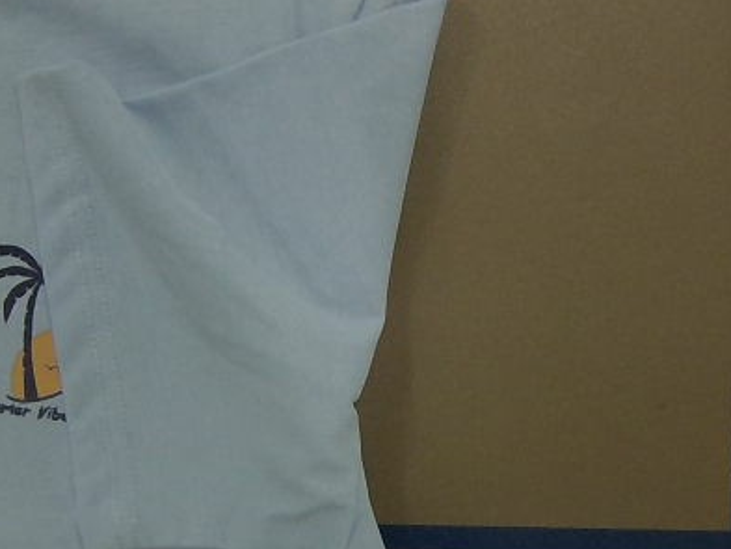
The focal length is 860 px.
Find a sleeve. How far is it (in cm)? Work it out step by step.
Location: (220, 209)
Endpoints: (38, 227), (389, 263)
Span in the image = √((389 − 38)² + (263 − 227)²) = 353 px
Real span ≈ 13.3 cm
Depth = focal length × real span / span in the image = 860 × 13.3 / 353 = 32.4 cm
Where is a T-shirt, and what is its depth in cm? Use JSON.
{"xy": [105, 103], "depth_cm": 32.5}
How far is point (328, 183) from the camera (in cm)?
32.6
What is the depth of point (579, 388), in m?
0.328
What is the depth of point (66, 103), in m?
0.325
